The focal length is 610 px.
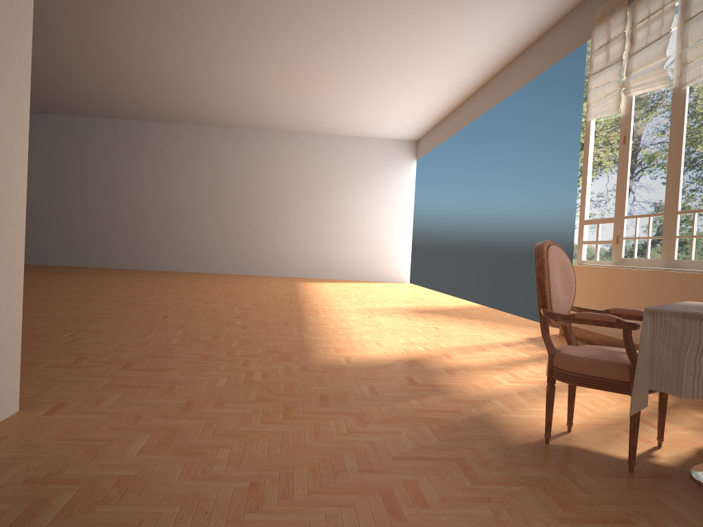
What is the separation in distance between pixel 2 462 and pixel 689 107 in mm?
5435

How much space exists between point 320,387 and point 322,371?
18.6 inches

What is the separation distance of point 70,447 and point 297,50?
28.0ft

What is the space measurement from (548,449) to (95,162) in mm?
16035

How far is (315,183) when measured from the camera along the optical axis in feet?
55.3

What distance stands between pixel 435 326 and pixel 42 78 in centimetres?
1015

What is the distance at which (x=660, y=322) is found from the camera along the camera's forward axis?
2.24m

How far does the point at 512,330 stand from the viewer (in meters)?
7.11

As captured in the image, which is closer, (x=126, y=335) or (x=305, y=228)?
(x=126, y=335)

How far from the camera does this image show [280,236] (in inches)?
661

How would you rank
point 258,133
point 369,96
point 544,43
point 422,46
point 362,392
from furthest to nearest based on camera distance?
1. point 258,133
2. point 369,96
3. point 422,46
4. point 544,43
5. point 362,392

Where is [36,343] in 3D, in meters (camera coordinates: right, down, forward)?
(-2.38, 0.55, 4.61)

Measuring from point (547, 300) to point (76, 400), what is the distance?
235 cm

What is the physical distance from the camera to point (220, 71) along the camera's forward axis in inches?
443

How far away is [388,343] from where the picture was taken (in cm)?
557

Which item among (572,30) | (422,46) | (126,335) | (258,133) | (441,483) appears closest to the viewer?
(441,483)

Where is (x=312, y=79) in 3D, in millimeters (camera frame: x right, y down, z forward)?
(-741, -3598, 11424)

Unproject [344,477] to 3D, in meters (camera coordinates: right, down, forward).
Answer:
(-0.02, 0.76, 2.22)

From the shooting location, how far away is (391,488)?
2.14m

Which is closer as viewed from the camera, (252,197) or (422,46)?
(422,46)

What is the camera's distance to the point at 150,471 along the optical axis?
7.15 ft

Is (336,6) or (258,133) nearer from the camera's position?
(336,6)

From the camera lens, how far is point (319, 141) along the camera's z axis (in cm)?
1680
